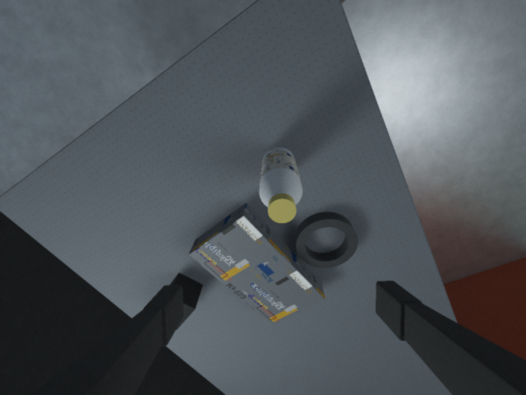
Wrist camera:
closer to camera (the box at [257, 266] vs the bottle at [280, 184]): bottle
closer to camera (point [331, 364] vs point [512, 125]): point [331, 364]
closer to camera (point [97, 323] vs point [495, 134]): point [97, 323]
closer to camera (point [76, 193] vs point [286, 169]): point [286, 169]
